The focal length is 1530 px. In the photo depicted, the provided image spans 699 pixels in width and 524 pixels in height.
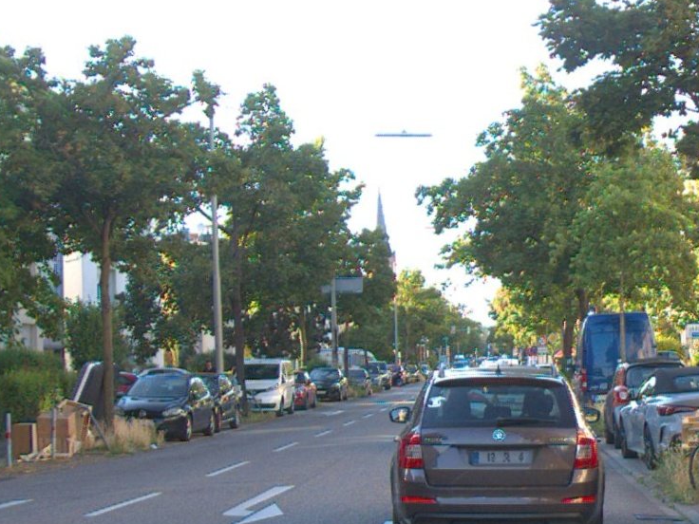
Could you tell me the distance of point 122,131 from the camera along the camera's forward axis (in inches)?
1260

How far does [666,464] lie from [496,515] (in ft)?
26.6

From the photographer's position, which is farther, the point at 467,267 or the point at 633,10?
the point at 467,267

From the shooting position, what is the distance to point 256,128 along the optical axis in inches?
1852

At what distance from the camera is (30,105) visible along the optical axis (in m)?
31.9

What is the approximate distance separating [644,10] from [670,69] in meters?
1.03

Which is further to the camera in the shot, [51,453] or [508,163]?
[508,163]

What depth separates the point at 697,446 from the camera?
1666 centimetres

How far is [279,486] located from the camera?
63.3 feet

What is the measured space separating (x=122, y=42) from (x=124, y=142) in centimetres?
237

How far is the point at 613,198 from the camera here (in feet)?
108

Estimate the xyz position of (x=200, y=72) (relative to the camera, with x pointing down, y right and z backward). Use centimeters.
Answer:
(-383, -313, -3366)

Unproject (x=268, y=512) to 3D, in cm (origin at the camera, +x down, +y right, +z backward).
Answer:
(245, -83, -1584)

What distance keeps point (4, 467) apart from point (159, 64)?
8.85 m

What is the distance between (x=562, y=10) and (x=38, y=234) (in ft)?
61.0

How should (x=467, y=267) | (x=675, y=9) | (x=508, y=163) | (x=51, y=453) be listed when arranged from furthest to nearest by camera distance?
(x=467, y=267) → (x=508, y=163) → (x=51, y=453) → (x=675, y=9)

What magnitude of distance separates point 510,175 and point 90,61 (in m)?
21.9

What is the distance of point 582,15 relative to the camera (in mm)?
18113

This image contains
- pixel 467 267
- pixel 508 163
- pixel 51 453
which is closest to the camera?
pixel 51 453

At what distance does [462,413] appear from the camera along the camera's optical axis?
11.8m

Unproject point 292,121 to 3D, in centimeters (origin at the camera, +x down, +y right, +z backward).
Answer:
(-398, -164, -4640)

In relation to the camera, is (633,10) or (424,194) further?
(424,194)

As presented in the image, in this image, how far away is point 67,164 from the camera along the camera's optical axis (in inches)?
1208
